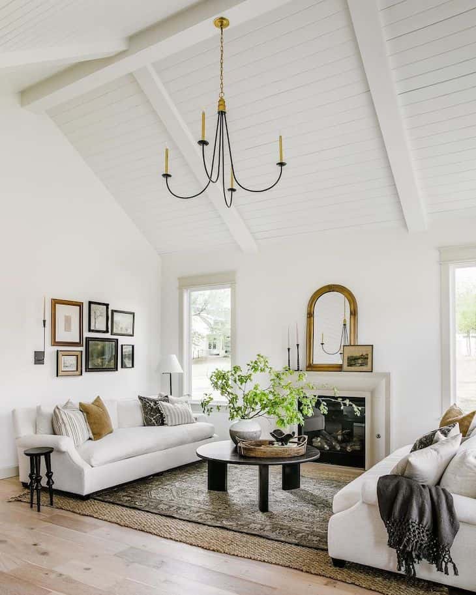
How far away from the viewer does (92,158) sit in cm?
626

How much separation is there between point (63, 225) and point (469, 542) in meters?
5.07

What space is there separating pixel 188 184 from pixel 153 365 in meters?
2.58

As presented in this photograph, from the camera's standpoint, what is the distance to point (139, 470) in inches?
187

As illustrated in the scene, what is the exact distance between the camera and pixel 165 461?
507 cm

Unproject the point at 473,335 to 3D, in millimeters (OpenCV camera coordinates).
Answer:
(2350, 378, 5219)

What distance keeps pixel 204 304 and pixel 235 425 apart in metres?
3.03

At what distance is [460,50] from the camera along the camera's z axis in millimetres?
3971

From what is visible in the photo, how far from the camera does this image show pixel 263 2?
393 centimetres

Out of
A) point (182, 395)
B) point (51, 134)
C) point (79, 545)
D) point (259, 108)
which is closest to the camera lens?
point (79, 545)

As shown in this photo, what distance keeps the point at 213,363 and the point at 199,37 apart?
4.00 meters

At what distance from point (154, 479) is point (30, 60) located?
383 cm

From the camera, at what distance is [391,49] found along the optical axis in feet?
13.5

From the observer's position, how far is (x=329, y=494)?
175 inches

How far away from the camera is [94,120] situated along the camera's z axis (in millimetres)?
5793

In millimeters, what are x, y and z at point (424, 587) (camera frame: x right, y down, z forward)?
(981, 1530, 2752)

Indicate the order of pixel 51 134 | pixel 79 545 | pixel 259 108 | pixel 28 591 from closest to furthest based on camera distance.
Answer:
pixel 28 591 → pixel 79 545 → pixel 259 108 → pixel 51 134

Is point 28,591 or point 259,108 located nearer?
point 28,591

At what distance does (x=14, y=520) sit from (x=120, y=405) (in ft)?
6.15

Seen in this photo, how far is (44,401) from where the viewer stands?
560cm

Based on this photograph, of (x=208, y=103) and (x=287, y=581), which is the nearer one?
(x=287, y=581)

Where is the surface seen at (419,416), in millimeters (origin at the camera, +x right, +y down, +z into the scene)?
(1848, 1208, 5312)

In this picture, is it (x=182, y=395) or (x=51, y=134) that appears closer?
(x=51, y=134)
